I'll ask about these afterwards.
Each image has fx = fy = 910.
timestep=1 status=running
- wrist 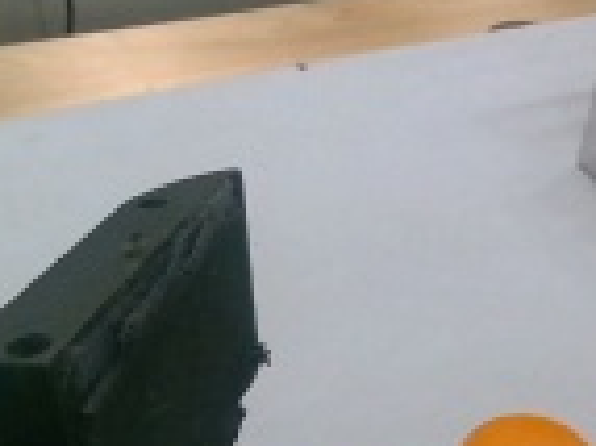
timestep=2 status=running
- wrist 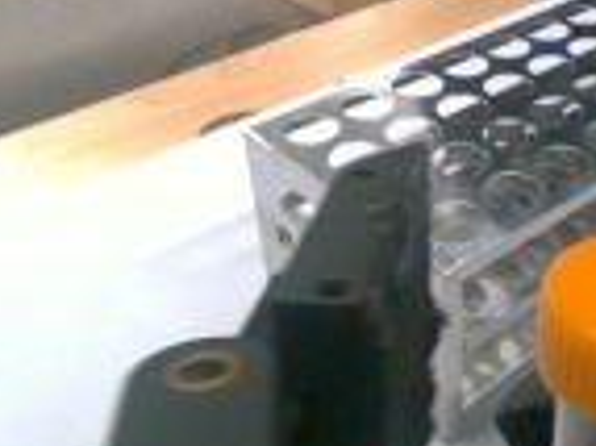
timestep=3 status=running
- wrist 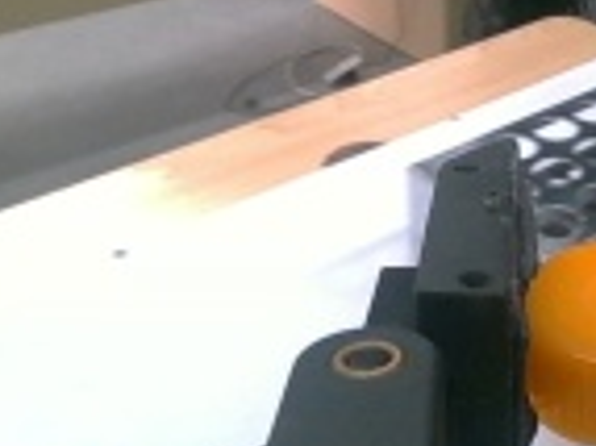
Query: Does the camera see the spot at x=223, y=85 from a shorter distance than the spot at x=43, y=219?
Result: nope
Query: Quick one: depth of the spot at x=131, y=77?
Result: approx. 2221 mm
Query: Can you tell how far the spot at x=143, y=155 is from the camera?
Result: approx. 1910 mm
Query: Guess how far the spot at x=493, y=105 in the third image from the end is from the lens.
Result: approx. 421 mm
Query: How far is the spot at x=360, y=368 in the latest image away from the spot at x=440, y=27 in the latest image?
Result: approx. 2002 mm
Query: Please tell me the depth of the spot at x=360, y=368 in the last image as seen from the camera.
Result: approx. 72 mm
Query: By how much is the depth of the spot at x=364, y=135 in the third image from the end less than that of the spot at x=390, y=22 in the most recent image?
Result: 1784 mm
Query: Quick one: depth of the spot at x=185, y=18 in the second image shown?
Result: approx. 2296 mm
